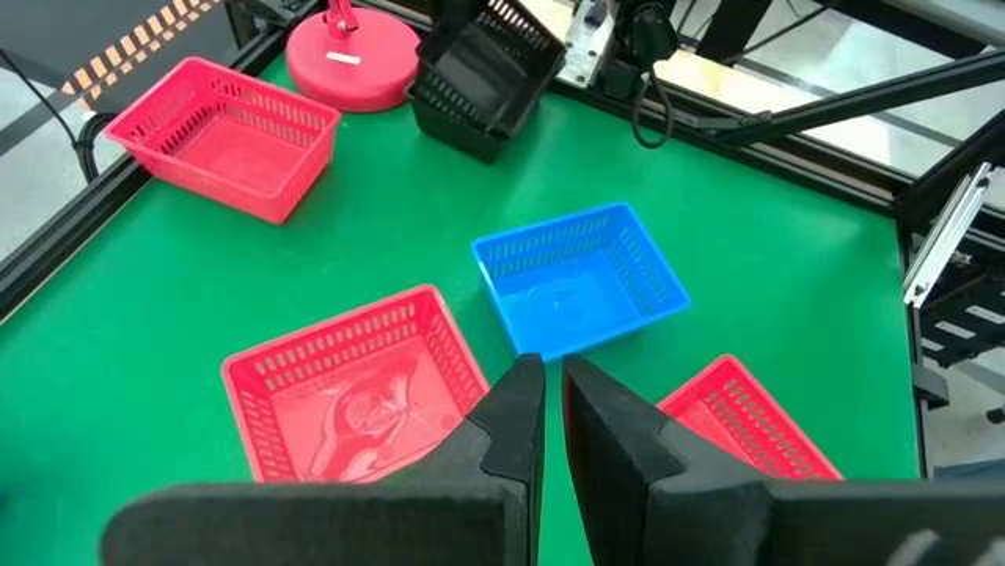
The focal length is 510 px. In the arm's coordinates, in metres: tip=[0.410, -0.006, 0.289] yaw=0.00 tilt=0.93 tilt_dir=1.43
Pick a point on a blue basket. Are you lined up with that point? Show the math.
Blue basket: at (581, 280)
Spot straight below the gripper: (445, 539)
Gap right in the image ≈ 0.109 m
Gap up in the image ≈ 0.216 m
Image right, in the arm's axes = (cos(yaw), sin(yaw)) = (cos(0.00), sin(0.00)) = (1.000, 0.000)
Image up, in the arm's axes = (-sin(yaw), cos(yaw)) = (0.000, 1.000)
Move = gap right × image right + gap up × image up = 0.109 × (1.000, 0.000) + 0.216 × (0.000, 1.000) = (0.109, 0.216) m
Target = tip + move = (0.410, -0.006) + (0.109, 0.216) = (0.519, 0.210) m
Length of the move = √(0.109² + 0.216²) = 0.242 m
Lined up (within 0.02 m)? 0.242 ≥ 0.02, so no
